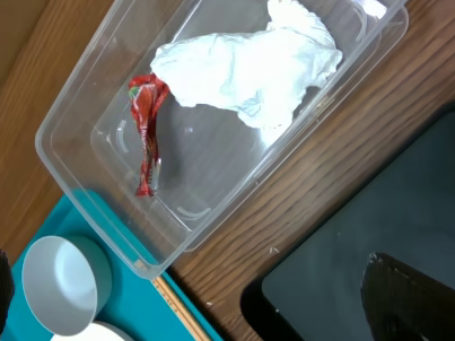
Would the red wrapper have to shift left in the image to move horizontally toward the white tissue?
No

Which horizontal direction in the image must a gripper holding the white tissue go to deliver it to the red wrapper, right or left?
Left

